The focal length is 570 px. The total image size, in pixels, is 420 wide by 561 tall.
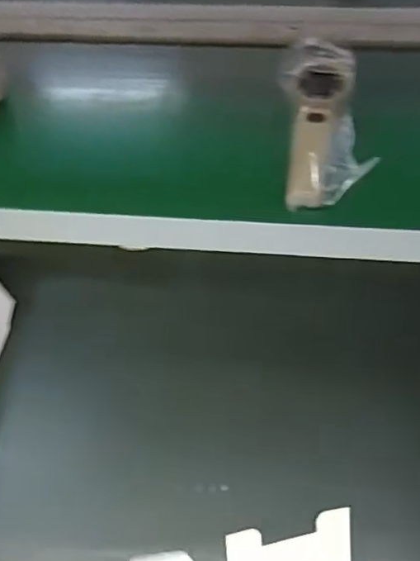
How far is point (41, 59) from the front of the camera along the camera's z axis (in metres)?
0.759

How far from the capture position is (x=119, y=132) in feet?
2.701

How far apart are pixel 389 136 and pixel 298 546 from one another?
0.666 meters

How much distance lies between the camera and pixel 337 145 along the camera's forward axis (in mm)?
585

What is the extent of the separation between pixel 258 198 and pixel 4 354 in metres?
0.476

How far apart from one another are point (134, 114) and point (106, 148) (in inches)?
2.41

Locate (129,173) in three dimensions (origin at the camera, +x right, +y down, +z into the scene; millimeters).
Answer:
(-118, -156, 843)

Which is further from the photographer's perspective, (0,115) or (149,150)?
(149,150)

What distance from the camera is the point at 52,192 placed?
0.818 metres

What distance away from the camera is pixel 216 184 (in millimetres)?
853

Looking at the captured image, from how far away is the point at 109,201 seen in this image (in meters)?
0.847

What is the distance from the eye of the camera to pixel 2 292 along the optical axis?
0.478 m

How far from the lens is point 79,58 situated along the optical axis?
0.777m

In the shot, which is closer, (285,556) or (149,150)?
(285,556)

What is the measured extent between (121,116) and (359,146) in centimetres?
34.0

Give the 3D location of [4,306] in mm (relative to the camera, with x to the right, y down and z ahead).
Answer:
(-170, 22, 480)

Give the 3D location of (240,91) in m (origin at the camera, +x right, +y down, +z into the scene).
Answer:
(0.043, -0.266, 0.814)

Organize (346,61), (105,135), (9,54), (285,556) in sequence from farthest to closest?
(105,135) → (9,54) → (346,61) → (285,556)

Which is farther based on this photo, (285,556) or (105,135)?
(105,135)

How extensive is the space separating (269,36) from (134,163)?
0.255 meters

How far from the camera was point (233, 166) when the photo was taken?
844 mm

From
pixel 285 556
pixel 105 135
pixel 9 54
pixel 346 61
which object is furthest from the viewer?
pixel 105 135

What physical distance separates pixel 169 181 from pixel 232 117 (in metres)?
0.129
